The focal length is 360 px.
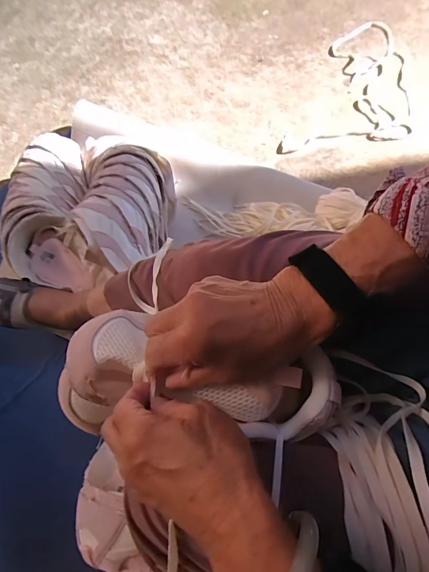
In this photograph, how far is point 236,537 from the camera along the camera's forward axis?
168 mm

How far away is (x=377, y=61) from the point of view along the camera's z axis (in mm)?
1079

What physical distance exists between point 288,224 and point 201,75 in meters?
0.67

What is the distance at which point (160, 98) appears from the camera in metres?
1.06

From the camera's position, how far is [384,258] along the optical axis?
221mm

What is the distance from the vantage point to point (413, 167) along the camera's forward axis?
87.7 centimetres

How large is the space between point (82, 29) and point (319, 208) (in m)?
1.16

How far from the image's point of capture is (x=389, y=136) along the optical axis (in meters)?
0.94

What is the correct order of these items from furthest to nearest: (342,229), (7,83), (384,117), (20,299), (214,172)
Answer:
(7,83)
(384,117)
(214,172)
(342,229)
(20,299)

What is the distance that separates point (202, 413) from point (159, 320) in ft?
0.23

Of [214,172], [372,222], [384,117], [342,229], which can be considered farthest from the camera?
[384,117]

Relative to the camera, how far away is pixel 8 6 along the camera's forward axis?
4.620 ft

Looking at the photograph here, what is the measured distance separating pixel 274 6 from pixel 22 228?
47.69 inches

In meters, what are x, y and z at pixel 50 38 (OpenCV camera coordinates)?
(-0.573, -0.861, 1.270)

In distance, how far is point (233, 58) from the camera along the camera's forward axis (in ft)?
3.76

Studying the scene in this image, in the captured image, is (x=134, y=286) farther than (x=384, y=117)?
No

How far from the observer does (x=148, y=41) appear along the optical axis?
48.12 inches

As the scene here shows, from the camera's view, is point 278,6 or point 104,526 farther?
point 278,6

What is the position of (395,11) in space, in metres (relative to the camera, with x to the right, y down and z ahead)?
(0.618, -0.935, 1.249)

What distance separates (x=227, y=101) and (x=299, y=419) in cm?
99.9

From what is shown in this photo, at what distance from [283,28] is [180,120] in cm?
55.0

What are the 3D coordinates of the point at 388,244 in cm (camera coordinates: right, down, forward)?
(10.8, -2.6, 22.4)

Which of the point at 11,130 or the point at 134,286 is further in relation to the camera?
the point at 11,130
